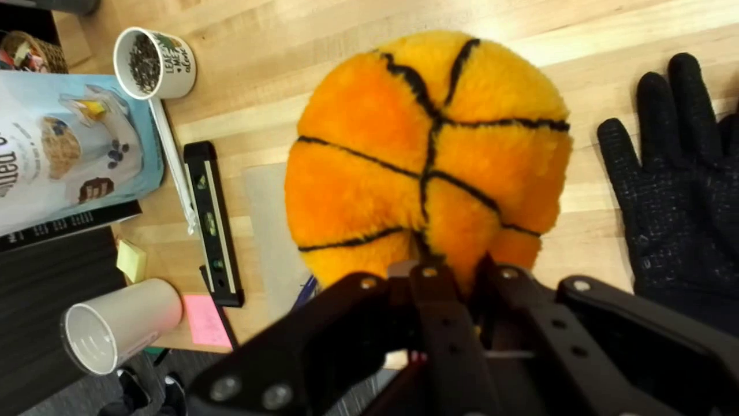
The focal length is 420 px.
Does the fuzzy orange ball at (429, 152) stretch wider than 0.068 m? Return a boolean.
True

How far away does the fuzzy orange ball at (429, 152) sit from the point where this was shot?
0.136 m.

